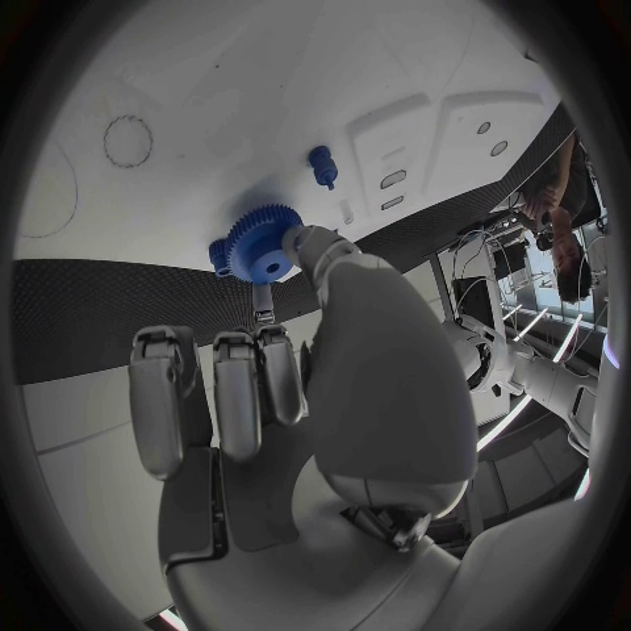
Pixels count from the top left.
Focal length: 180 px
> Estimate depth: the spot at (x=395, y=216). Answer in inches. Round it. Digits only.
8
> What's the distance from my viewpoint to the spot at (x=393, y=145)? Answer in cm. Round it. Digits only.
9
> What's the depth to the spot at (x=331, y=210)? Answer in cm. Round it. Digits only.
16
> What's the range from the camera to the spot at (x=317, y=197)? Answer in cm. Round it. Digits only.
14
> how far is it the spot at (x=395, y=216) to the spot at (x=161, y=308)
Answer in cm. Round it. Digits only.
35
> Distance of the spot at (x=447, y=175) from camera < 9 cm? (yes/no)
no
